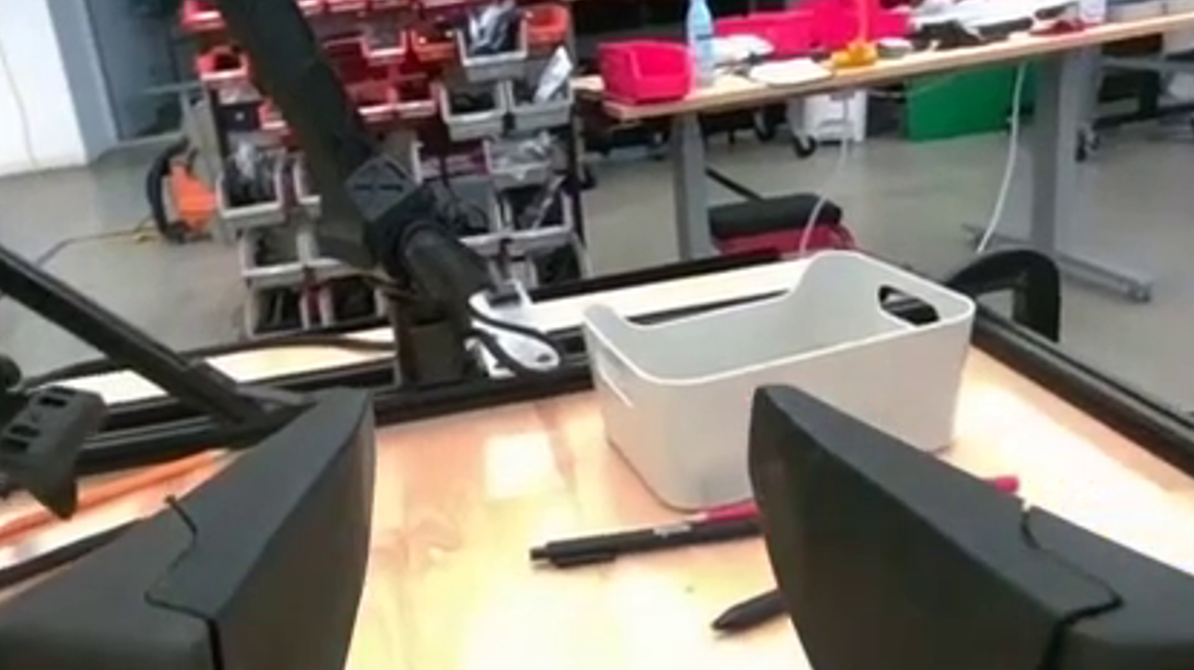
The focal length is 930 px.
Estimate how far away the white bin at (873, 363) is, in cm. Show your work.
True size ≈ 19.9 cm
Edge pixels: (605, 417), (967, 334)
Size in the image = √((967 − 605)² + (417 − 334)²) = 371 px
Depth = focal length × true size / size in the image = 930 × 19.9 / 371 = 49.9 cm
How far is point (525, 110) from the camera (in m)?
2.169
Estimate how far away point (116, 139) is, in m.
5.082
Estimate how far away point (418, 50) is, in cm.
217.6
